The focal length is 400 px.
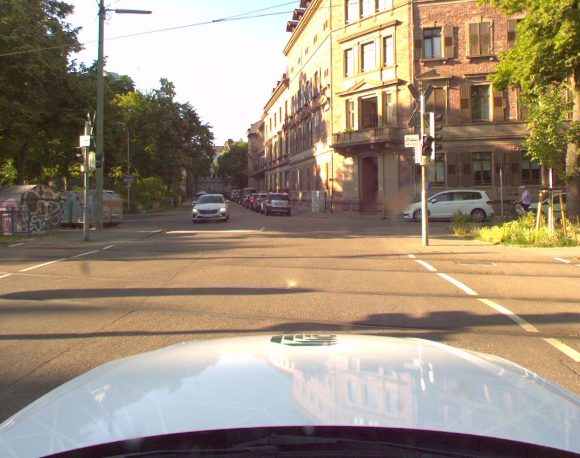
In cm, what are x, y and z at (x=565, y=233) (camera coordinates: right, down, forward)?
(781, 9, 1129)

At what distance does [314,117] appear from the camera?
3305cm

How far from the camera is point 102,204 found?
1749 cm

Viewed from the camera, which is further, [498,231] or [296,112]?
[296,112]

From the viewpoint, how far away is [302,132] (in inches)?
1462

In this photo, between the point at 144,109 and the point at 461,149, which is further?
the point at 144,109

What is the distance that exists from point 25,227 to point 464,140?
22.2m

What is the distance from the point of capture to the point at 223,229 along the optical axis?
1741 centimetres

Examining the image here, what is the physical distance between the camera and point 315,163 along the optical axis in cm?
3309

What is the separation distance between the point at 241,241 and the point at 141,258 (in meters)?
3.61

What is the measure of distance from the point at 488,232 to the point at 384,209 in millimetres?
13217

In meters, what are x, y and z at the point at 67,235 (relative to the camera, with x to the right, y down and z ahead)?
(-8.49, 0.18, 15.72)

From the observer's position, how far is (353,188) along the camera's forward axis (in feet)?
90.1

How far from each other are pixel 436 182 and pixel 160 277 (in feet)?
67.3

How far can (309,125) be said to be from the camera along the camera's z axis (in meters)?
34.6

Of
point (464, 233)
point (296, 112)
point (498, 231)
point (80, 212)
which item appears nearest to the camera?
point (498, 231)

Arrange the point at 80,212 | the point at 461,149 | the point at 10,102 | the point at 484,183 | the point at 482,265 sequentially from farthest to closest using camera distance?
the point at 484,183 > the point at 461,149 > the point at 10,102 > the point at 80,212 > the point at 482,265

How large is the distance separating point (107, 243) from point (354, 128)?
18.8 m

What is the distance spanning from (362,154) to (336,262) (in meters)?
19.5

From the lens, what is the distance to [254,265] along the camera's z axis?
8.54 meters

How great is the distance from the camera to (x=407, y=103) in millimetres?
24185

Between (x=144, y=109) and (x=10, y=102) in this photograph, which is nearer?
(x=10, y=102)

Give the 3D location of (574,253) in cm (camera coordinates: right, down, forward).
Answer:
(648, 51, 912)
